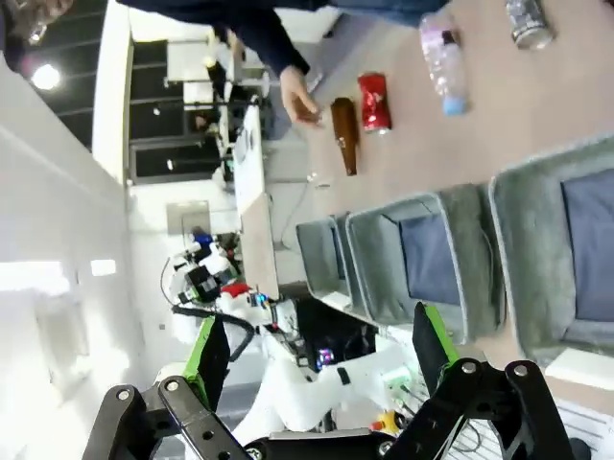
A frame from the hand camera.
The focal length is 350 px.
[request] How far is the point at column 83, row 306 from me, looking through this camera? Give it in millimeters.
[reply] The depth is 2837 mm.
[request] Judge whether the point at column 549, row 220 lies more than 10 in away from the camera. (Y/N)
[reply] Y
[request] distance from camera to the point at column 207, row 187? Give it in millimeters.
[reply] Its depth is about 5291 mm.
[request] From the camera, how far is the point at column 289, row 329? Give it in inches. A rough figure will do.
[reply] Depth: 73 in.
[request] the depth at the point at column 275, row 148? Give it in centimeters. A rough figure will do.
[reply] The point at column 275, row 148 sits about 200 cm away.
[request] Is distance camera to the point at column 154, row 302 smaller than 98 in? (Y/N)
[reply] N
